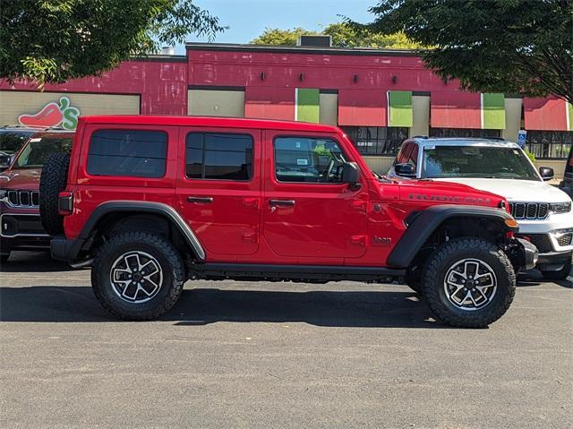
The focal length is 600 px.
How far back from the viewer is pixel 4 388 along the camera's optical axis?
13.6 feet

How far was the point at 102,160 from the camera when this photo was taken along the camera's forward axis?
228 inches

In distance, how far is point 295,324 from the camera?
5.87 metres

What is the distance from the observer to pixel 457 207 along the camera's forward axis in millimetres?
5637

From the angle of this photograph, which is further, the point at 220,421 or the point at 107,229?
the point at 107,229

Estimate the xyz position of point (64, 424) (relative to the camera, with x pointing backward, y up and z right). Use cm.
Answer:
(-360, -127, -134)

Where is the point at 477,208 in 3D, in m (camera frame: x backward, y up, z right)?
(-5.66, 0.06, 1.81)

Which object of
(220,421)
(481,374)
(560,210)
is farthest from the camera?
(560,210)

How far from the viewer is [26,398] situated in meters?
4.00

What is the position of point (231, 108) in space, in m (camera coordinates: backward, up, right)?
(-28.89, 5.10, -2.66)

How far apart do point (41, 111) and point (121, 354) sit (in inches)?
1031

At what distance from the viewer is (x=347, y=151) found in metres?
5.80

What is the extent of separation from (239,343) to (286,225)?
122 cm

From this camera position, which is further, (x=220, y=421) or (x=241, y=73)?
(x=241, y=73)

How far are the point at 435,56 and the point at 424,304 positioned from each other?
7643 millimetres

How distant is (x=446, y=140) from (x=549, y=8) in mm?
3868

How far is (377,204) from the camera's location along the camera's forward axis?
18.8ft

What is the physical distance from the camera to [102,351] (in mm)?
4926

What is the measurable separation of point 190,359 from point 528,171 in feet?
20.7

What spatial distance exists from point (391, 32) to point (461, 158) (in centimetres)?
518

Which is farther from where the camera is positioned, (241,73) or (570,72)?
(241,73)

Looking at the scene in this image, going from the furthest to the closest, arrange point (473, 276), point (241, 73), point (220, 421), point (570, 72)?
point (241, 73), point (570, 72), point (473, 276), point (220, 421)

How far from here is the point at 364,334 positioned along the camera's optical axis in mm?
5562
